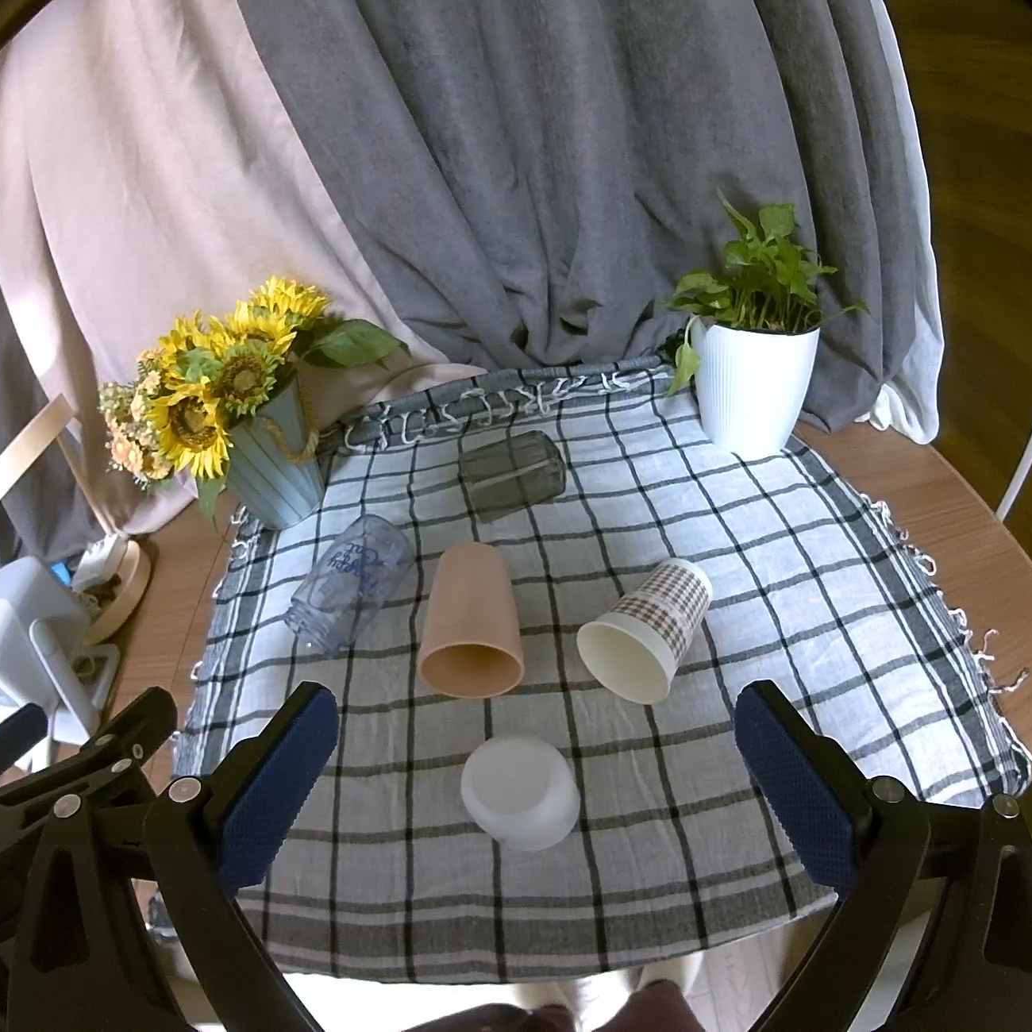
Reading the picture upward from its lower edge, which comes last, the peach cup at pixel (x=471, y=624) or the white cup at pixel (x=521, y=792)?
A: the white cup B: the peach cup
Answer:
B
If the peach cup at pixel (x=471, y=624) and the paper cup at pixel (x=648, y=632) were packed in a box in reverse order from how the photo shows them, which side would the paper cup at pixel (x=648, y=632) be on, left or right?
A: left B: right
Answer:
A
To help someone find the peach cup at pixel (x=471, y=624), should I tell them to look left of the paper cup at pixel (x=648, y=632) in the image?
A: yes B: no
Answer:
A
